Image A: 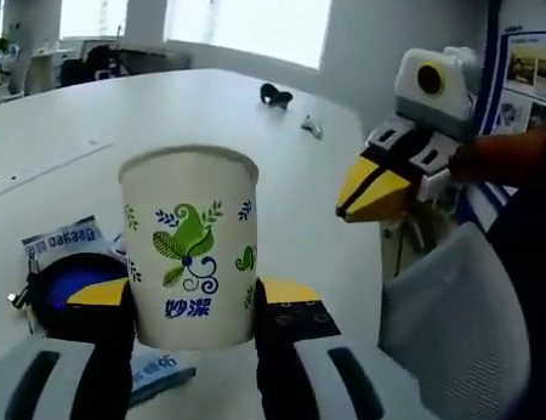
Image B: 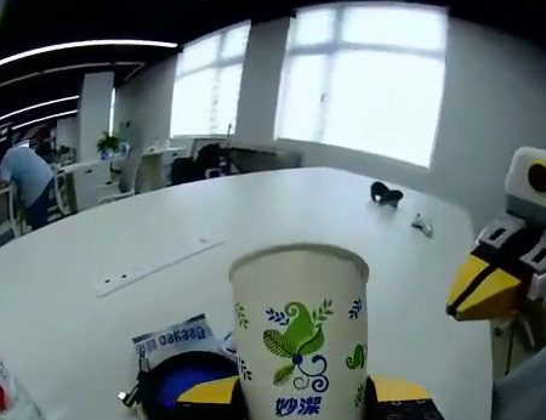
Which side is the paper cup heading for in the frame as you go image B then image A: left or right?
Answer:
left
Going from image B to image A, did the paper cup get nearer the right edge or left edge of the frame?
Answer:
left edge
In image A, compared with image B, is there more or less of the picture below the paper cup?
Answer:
more
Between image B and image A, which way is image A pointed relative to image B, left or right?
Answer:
right
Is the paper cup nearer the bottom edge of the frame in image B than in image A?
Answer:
yes
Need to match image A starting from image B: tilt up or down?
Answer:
down
